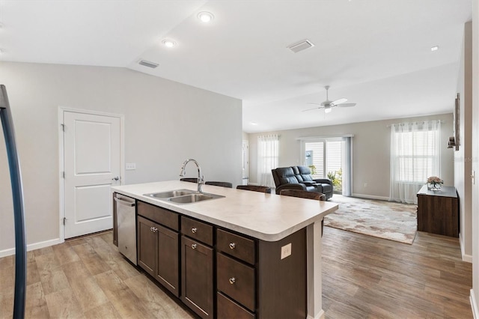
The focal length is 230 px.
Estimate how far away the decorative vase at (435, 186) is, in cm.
444.5
